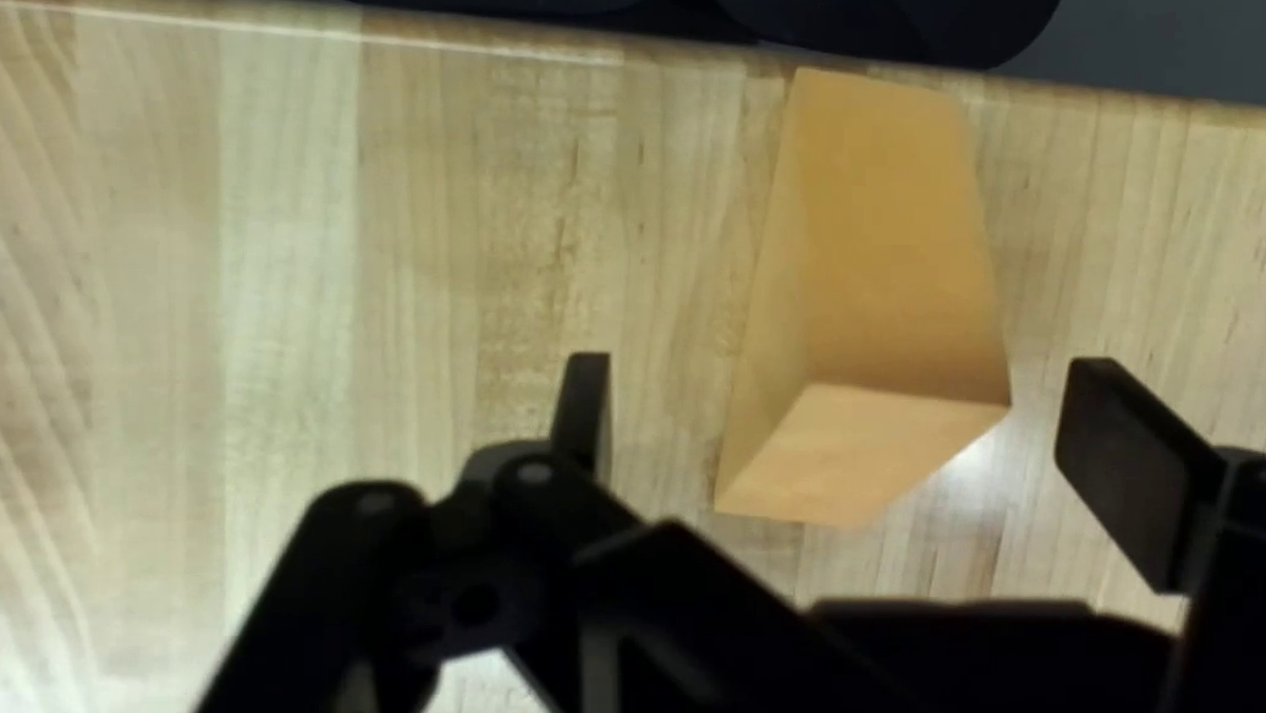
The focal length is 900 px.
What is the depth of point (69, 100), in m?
0.174
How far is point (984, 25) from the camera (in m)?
0.649
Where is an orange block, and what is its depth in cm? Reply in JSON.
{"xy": [868, 393], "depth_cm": 15.1}
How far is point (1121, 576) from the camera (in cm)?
22.9
